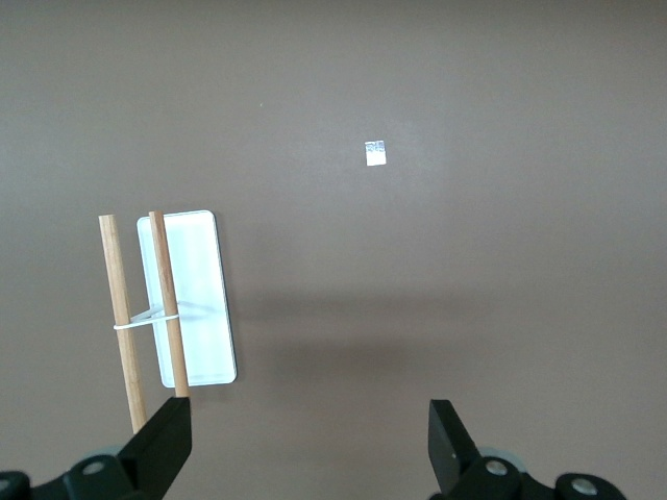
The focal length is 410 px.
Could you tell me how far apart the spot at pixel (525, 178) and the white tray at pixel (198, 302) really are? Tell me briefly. Just about 18.0 inches.
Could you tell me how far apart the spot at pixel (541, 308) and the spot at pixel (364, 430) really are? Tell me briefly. Just about 11.3 inches.
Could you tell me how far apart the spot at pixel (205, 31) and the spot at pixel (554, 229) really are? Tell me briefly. Just about 20.2 inches.
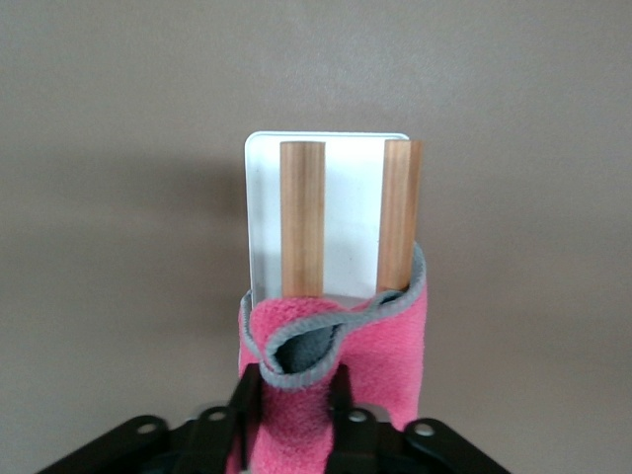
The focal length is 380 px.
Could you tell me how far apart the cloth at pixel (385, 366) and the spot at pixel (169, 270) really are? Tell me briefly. Just about 6.5 inches.
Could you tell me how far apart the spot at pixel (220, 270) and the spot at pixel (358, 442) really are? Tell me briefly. Just about 7.0 inches.
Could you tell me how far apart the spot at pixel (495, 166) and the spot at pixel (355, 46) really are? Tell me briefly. Just about 4.6 inches.
